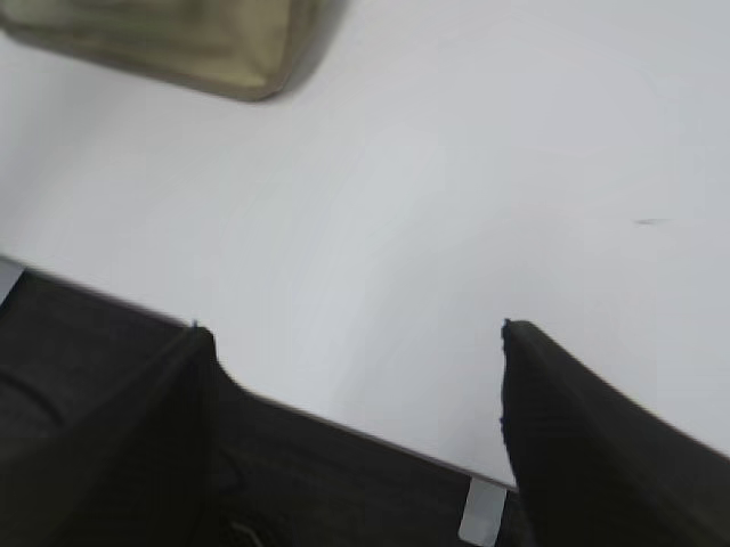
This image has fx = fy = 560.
Of the spot at pixel (55, 396) and the spot at pixel (601, 47), the shallower in depth is the spot at pixel (601, 47).
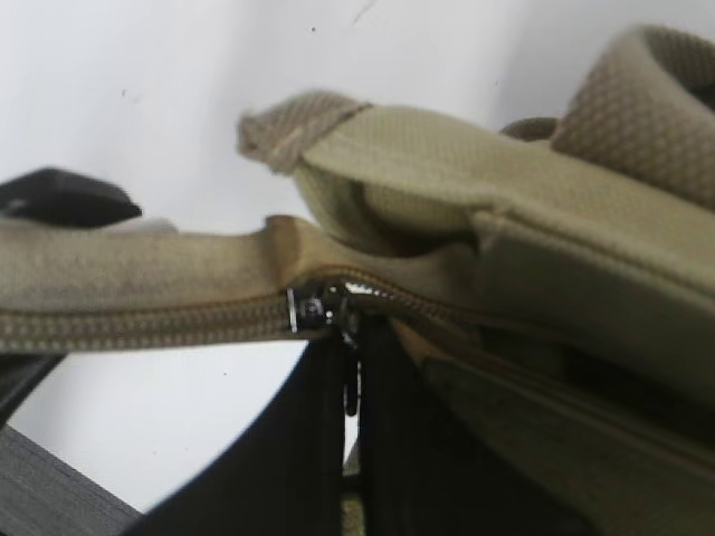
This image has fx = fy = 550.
Of the zipper seen at (318, 307) and the spot at pixel (285, 449), the shallower in depth is the spot at pixel (285, 449).
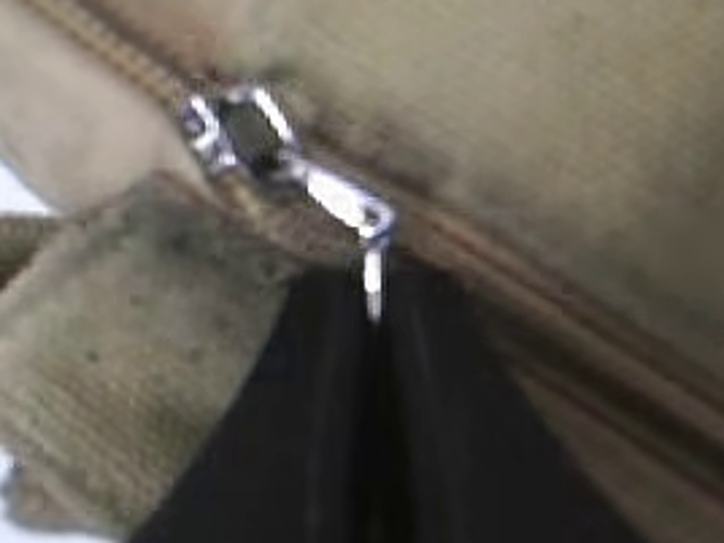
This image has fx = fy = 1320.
Of the spot at pixel (276, 441) and the silvery slider seen at (249, 141), the shallower in depth is the spot at pixel (276, 441).
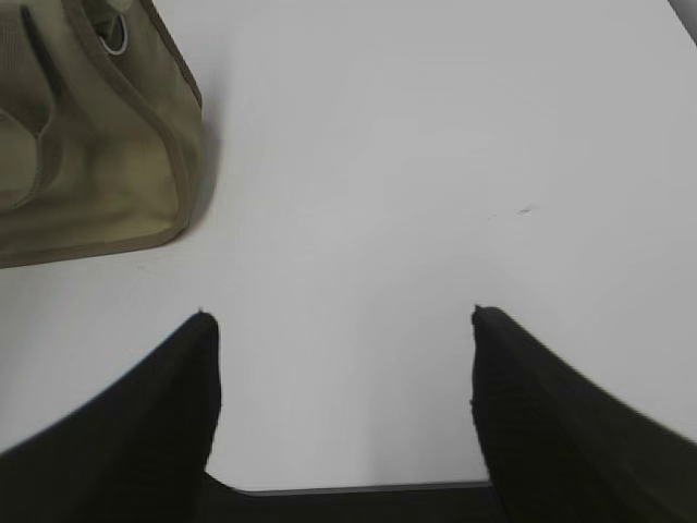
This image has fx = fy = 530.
Of the spot at pixel (300, 348) and the white table seen at (436, 163), the shallower in depth is the spot at pixel (300, 348).
